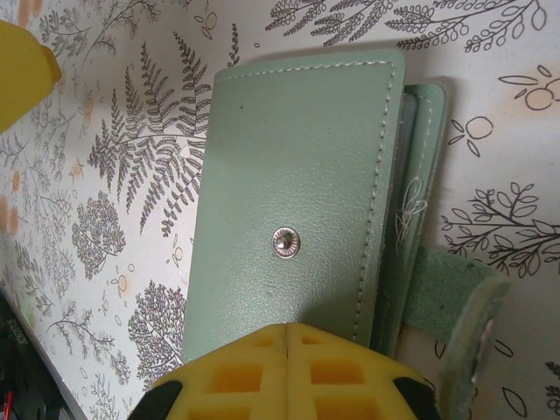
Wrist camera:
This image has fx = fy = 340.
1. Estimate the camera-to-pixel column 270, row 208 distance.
I'd say 10.0 cm.
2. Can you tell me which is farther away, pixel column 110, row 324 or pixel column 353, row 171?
Pixel column 110, row 324, by depth.
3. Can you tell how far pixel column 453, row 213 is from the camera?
Depth: 8.7 cm.
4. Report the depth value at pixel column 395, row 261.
The camera is 9.0 cm from pixel column 395, row 261.
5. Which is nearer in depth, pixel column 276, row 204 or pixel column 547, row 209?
Looks like pixel column 547, row 209.
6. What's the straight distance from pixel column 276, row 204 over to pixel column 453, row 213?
Approximately 4.7 cm.
